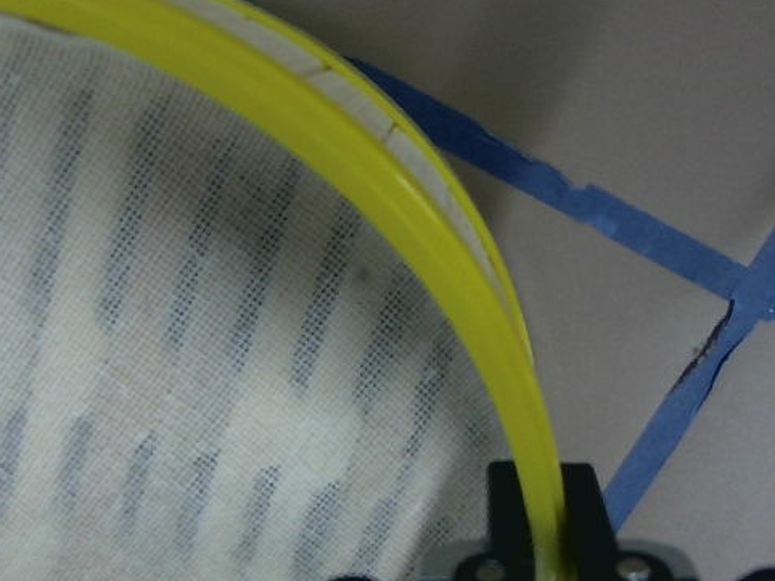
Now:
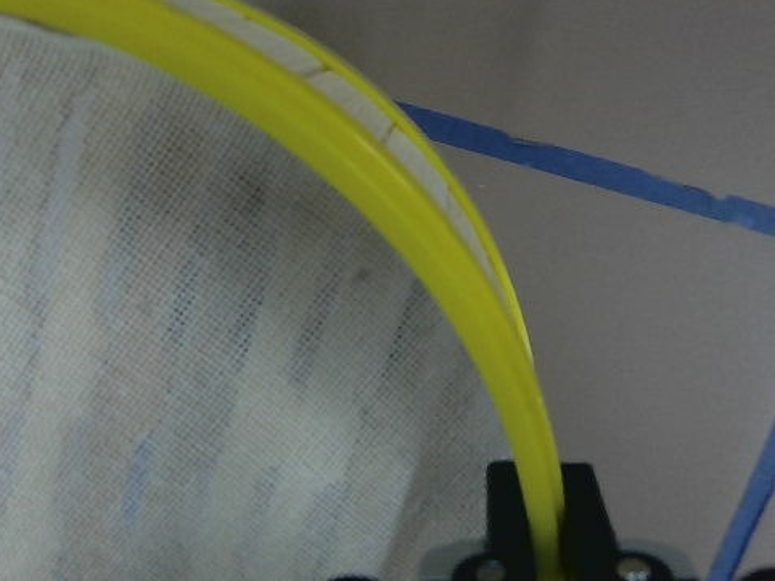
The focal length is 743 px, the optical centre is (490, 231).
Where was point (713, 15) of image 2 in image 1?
out of view
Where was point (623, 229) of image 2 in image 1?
hidden
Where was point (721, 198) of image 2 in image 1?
[578, 188]
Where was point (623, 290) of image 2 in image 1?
hidden
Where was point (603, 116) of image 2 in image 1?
[435, 32]
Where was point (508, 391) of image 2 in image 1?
moved
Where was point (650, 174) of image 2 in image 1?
[487, 130]
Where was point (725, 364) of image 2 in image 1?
hidden
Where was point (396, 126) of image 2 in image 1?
moved
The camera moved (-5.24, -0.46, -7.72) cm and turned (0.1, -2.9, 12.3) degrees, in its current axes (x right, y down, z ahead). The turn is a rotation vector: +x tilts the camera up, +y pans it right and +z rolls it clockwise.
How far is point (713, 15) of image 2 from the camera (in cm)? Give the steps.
In image 1: out of view, so can't triangulate
Estimated depth ≈ 24.4 cm
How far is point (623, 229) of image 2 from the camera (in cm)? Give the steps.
In image 1: hidden, so can't triangulate
Estimated depth ≈ 26.4 cm
